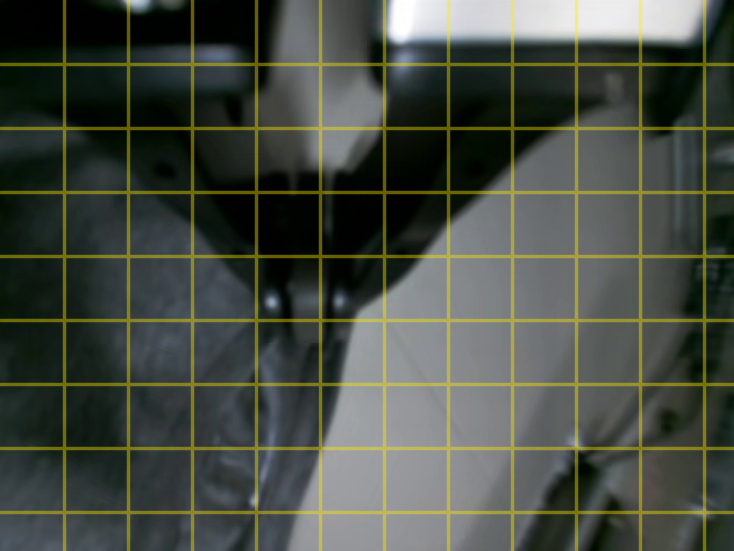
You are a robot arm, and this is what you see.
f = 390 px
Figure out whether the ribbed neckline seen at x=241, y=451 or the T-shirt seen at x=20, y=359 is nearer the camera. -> T-shirt
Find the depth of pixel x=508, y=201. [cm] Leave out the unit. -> 31.4
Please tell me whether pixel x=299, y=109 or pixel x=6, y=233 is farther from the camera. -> pixel x=299, y=109
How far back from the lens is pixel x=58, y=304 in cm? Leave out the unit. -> 12.1
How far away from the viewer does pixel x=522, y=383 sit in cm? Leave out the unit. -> 35.8
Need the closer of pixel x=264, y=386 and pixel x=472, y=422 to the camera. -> pixel x=264, y=386
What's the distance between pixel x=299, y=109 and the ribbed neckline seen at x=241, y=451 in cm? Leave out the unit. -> 15.6
